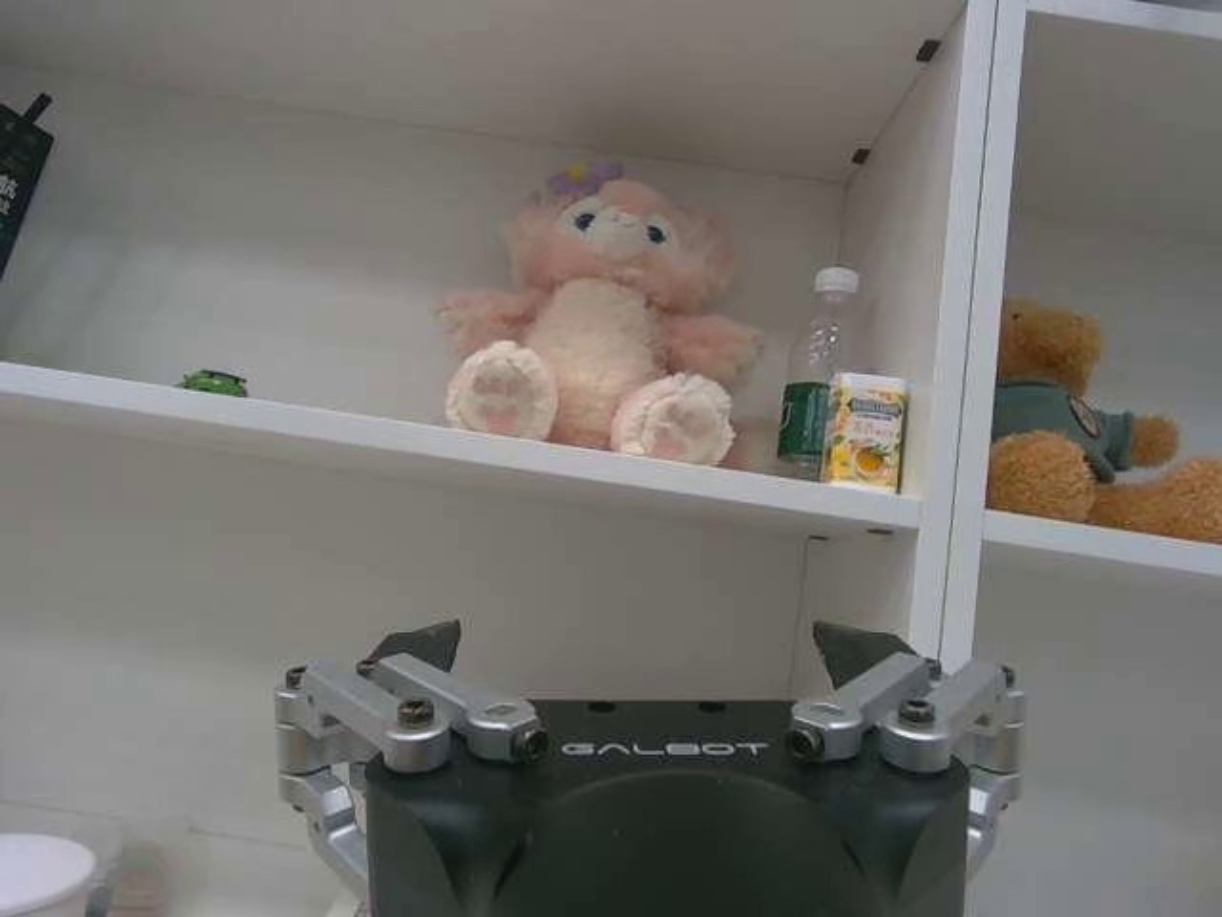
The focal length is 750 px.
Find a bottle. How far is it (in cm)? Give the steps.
Location: (821, 348)
Edges: (792, 467), (841, 268)
Span in pixels = sqrt((841 - 792)^2 + (467 - 268)^2) = 205 px
Actual span: about 15.6 cm
Distance = focal length * actual span / span in pixels = 750 * 15.6 / 205 = 57.1 cm
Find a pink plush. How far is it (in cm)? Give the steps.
Location: (600, 358)
Edges: (464, 292), (758, 336)
Span in pixels = sqrt((758 - 464)^2 + (336 - 292)^2) = 297 px
Actual span: about 22.6 cm
Distance = focal length * actual span / span in pixels = 750 * 22.6 / 297 = 57.1 cm
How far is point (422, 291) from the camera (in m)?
0.698
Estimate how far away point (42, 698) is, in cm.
65.3
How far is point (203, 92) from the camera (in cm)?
71.6
